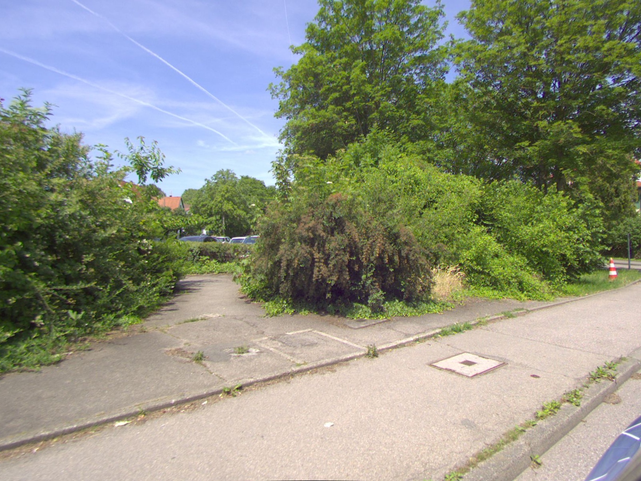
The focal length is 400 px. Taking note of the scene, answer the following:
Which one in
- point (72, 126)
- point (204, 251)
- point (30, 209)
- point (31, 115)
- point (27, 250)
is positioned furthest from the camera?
point (204, 251)

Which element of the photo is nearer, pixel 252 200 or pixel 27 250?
pixel 27 250

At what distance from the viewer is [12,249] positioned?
494cm

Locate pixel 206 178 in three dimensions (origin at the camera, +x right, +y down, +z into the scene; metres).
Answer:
(-22.10, -11.45, 76.67)

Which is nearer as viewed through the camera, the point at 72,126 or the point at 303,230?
the point at 303,230

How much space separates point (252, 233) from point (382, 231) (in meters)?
2.13

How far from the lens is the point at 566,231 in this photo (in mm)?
9590

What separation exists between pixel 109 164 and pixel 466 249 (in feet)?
28.2

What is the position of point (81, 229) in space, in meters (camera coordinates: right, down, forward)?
(-3.58, -0.16, 5.91)

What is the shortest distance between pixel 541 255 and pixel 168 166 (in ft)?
33.2

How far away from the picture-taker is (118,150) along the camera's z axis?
10150mm

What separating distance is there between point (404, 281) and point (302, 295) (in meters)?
1.73

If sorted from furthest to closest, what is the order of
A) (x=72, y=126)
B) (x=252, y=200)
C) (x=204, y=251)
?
(x=204, y=251)
(x=252, y=200)
(x=72, y=126)

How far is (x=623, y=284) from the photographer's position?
38.1 ft

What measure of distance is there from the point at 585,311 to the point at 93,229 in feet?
29.2

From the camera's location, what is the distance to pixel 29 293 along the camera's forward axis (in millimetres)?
4508

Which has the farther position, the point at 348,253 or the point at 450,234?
the point at 450,234

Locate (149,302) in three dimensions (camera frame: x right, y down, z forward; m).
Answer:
(-3.12, 1.08, 7.24)

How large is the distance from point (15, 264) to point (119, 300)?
4.86 ft

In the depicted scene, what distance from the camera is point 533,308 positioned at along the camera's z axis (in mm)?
7354

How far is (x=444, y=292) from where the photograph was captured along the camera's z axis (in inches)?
312

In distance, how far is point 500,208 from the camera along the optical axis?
1162 cm

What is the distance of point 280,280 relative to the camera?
6.58m
